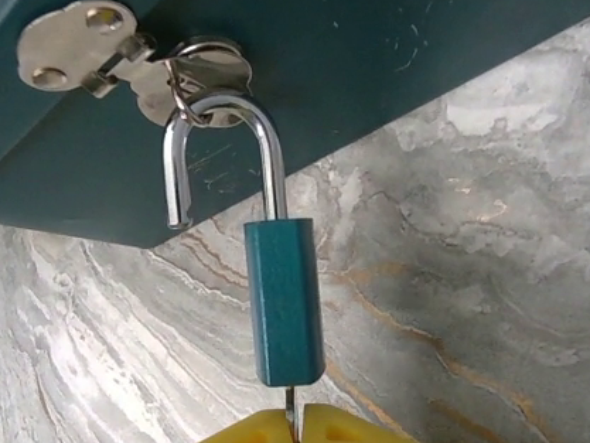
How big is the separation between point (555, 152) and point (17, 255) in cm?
22.5

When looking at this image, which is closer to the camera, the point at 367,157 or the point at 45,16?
the point at 45,16

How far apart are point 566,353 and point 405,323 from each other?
3.0 cm

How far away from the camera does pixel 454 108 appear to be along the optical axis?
109 millimetres

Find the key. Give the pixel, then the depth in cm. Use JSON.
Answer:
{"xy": [292, 406], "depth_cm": 8.9}

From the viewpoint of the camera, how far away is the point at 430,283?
0.347ft

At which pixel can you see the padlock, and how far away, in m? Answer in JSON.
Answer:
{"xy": [285, 299], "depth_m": 0.081}

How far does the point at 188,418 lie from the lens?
0.15 m

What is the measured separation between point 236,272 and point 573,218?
0.267 ft

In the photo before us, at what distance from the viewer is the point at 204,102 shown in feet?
0.28

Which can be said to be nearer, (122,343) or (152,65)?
(152,65)

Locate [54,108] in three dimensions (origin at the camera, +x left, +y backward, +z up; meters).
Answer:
(0.041, -0.094, 0.019)

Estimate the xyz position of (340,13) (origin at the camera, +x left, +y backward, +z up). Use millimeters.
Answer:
(-7, -84, 32)

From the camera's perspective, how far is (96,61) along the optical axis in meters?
0.08

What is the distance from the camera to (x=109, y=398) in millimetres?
172

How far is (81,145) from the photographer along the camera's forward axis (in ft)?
0.35

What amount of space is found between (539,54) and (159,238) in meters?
0.11

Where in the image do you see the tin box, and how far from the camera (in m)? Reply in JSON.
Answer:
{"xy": [430, 2], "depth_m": 0.085}

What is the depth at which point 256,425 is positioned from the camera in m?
0.08

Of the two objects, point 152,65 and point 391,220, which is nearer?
point 152,65
